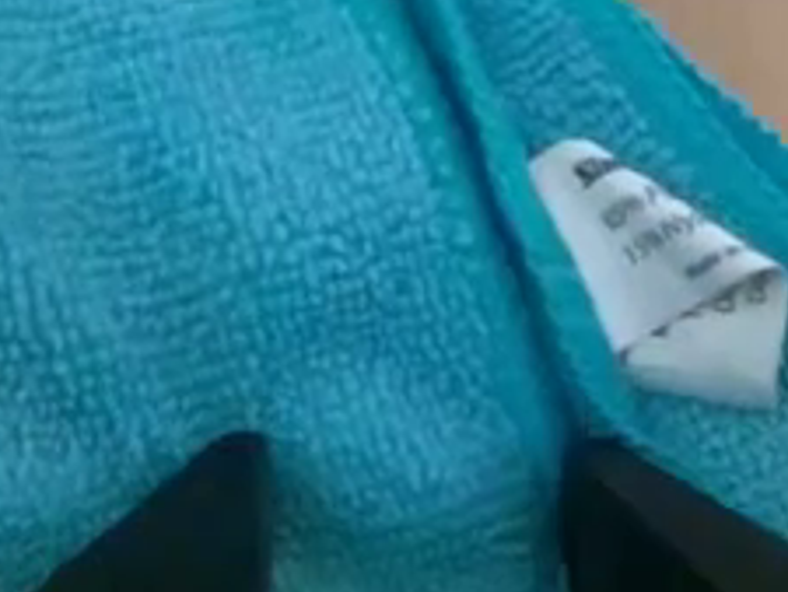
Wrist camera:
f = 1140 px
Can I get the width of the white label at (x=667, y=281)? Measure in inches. Roughly 0.6 inches
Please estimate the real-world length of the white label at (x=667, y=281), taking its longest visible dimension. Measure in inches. Roughly 1.0 inches
